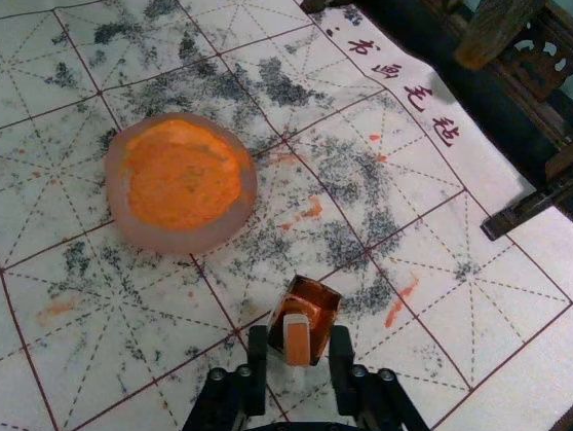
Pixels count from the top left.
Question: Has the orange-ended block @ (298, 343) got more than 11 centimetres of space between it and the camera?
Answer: Yes

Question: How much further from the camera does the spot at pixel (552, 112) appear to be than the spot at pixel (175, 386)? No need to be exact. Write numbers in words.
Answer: Five centimetres

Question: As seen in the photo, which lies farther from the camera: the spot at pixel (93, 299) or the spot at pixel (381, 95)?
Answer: The spot at pixel (381, 95)

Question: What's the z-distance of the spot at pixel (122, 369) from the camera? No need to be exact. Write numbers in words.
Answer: Twenty-one centimetres

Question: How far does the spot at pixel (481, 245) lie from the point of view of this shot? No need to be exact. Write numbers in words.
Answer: Twenty-eight centimetres

